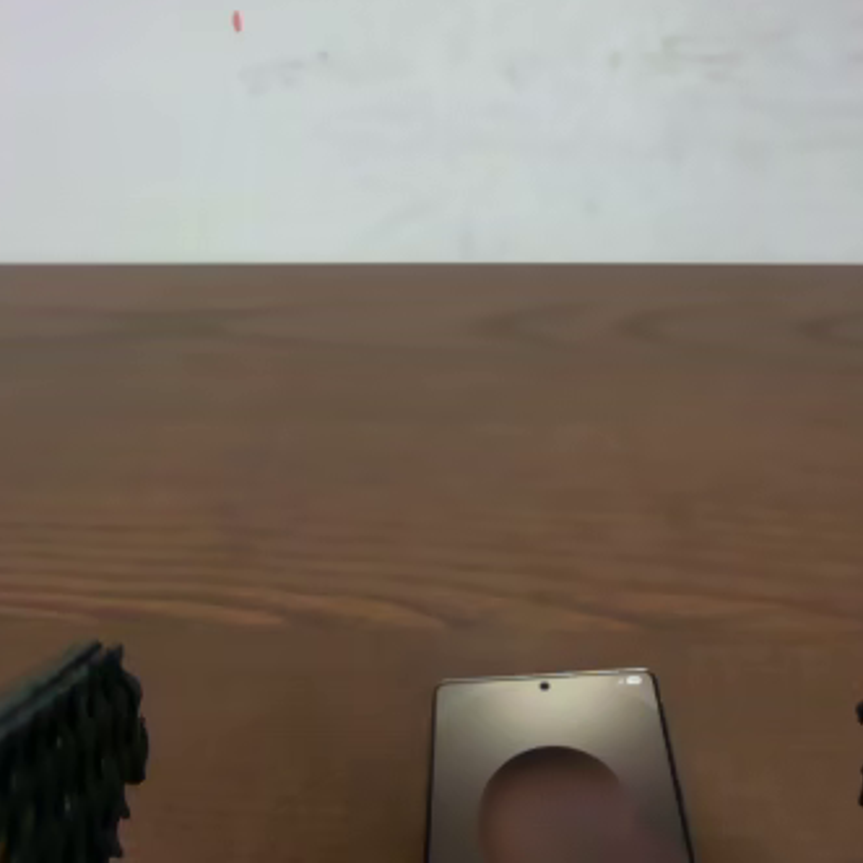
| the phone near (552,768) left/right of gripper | right |
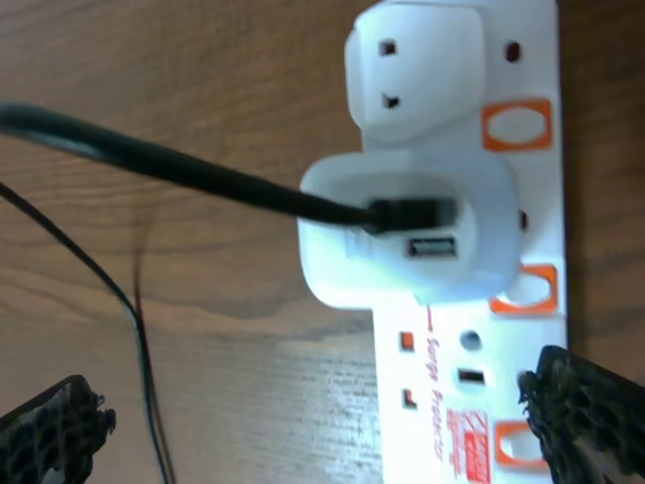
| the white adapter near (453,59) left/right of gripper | right |
